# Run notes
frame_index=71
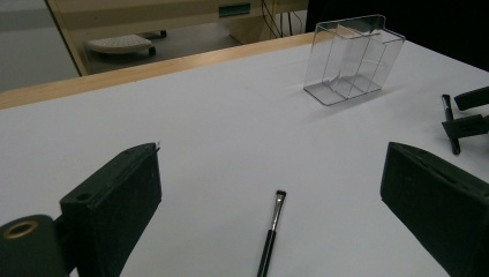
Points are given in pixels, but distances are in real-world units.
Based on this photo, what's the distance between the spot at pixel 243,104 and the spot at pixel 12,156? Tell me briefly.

~282 millimetres

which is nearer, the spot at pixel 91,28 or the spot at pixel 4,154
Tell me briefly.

The spot at pixel 4,154 is in front.

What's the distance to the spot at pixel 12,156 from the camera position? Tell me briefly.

The depth is 277 millimetres.

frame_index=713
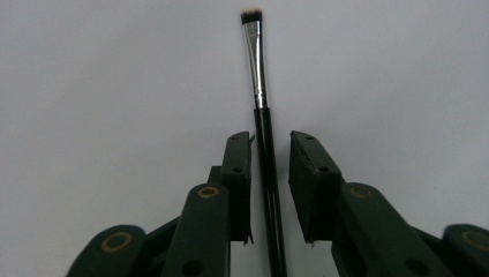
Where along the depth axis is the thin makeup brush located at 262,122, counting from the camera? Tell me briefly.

Looks like 114 millimetres.

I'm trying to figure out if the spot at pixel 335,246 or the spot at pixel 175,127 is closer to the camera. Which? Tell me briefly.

The spot at pixel 335,246, it seems.

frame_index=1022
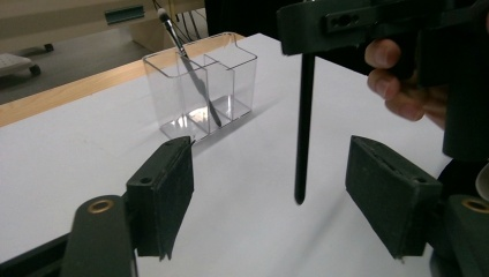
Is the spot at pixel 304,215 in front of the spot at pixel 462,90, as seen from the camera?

no

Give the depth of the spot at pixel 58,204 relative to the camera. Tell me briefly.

Estimated at 249 millimetres.

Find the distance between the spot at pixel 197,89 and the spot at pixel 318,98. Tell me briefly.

Around 221 millimetres, point to point.

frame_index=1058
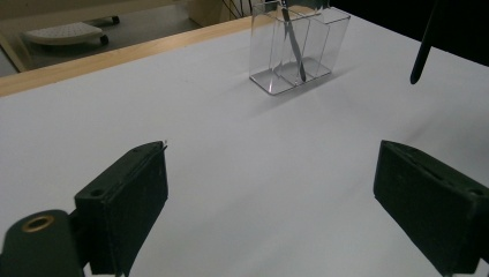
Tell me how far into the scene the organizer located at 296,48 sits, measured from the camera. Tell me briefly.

It's 309 millimetres away.

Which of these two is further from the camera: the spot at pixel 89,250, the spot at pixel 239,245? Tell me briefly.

The spot at pixel 239,245 is farther.

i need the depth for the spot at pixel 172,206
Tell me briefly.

I'd say 224 millimetres.

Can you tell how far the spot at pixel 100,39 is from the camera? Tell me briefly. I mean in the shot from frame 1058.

Close to 1669 millimetres.

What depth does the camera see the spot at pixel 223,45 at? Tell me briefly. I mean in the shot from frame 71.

It's roughly 1984 millimetres from the lens.

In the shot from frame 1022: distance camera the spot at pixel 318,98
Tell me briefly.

Close to 412 millimetres.

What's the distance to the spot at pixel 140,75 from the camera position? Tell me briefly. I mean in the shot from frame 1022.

Roughly 472 millimetres.

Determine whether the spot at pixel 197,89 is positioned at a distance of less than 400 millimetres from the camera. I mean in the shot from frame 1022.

yes

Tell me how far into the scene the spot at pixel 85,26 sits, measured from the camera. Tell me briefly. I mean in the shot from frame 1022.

About 1233 millimetres.

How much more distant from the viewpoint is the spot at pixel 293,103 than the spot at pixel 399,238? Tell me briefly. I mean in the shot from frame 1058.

126 millimetres, approximately.

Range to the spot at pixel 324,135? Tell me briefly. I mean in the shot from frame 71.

The camera is 323 millimetres from the spot at pixel 324,135.

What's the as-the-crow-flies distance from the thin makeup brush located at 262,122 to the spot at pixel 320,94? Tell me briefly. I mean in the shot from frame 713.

roughly 30 millimetres

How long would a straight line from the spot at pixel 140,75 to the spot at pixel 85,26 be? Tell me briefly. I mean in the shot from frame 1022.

That's roughly 1063 millimetres.

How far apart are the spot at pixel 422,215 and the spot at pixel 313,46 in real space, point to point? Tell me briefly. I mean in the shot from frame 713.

Roughly 92 millimetres.

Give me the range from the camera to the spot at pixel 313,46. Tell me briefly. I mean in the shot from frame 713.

Maybe 117 millimetres.

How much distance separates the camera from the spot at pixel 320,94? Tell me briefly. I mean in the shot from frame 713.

Looks like 116 millimetres.

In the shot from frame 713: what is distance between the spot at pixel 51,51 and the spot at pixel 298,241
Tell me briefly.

151 millimetres

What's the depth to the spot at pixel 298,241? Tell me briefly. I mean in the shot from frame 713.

The depth is 115 millimetres.

